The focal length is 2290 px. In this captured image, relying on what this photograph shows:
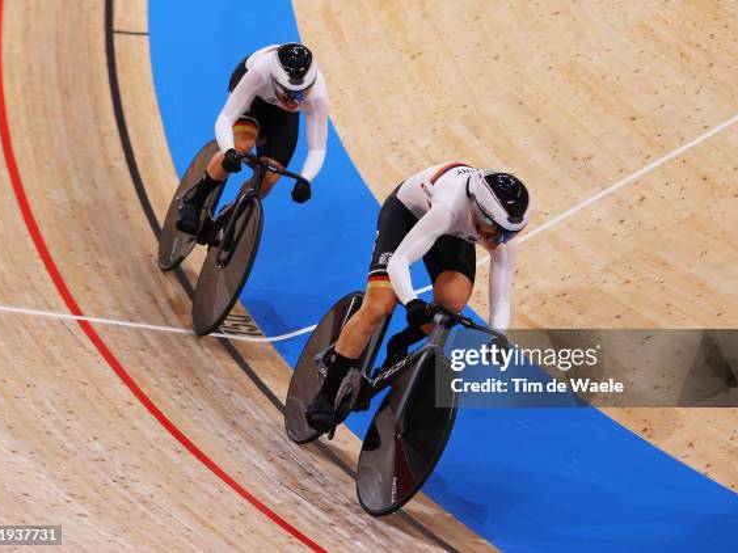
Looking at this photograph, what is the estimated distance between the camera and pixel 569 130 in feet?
45.5

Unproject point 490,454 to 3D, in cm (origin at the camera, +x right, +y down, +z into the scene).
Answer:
(56, 82, 1060)

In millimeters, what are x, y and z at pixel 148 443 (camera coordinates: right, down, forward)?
(-907, 689, 9443)

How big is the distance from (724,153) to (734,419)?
288 cm

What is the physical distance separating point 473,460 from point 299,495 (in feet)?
4.65

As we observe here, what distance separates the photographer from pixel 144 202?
1348 cm

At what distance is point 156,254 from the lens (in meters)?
12.8

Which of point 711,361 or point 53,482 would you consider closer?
point 53,482

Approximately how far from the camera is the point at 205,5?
1662 cm

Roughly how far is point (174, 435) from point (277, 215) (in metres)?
4.16

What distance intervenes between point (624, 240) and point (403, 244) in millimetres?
4119

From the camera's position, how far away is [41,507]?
8130 millimetres

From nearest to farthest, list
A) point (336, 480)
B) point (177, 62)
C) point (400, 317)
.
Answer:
point (336, 480) → point (400, 317) → point (177, 62)

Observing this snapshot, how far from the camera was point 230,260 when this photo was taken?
1111 centimetres

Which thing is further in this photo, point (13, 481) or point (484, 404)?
point (484, 404)

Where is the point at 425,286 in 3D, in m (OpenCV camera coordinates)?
(0.31, 0.05, 12.51)

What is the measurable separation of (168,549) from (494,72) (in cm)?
719

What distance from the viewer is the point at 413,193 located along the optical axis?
9266 millimetres

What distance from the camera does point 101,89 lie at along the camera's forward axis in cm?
1521

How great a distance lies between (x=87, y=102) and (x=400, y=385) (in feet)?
20.8

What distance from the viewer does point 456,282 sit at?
905 centimetres

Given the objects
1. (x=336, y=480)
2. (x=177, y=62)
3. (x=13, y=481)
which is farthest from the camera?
(x=177, y=62)

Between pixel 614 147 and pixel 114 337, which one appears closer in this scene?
pixel 114 337
